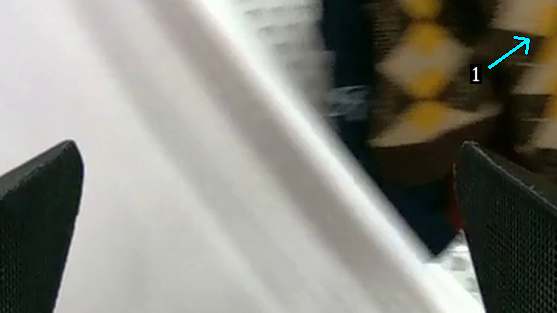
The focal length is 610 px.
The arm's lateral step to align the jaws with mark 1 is 92 mm to the right.
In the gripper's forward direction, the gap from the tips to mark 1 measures 70 mm.
